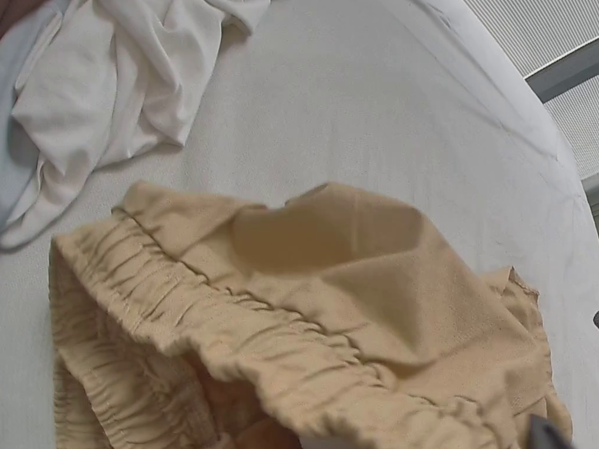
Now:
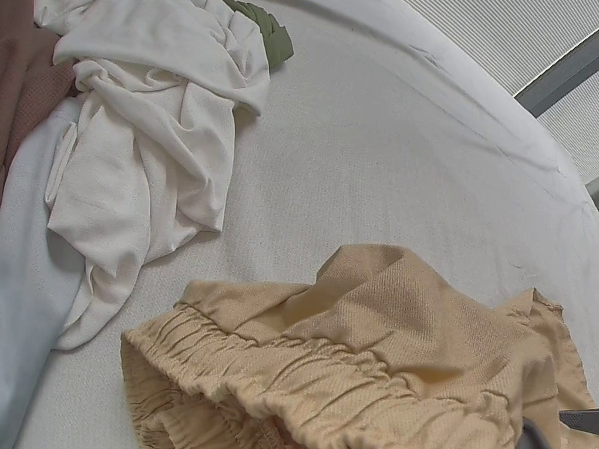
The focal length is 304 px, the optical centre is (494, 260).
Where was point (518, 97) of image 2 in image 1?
[528, 79]
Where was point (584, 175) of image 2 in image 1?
[580, 170]
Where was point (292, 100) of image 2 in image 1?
[289, 27]
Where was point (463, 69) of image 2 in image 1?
[476, 39]
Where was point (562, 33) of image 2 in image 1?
[583, 24]
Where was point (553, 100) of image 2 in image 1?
[562, 89]
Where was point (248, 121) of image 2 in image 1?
[238, 39]
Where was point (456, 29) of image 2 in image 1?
[476, 0]
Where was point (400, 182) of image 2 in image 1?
[389, 131]
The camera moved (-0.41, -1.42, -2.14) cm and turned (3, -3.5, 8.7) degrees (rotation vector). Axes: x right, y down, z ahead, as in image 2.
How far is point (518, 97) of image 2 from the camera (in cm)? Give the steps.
Same point in image 1: (528, 79)
Lens distortion: too large to triangulate
Depth by eye ≈ 138.6 cm
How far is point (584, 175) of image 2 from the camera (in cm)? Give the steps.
Same point in image 1: (580, 170)
Lens distortion: small
Corrected for the turn = (580, 170) rotated by (-3, 3.5, -8.7) degrees = (585, 172)
Shift in y = 172 - 175 = -3 px, too small to triangulate
Depth by eye ≈ 181.1 cm
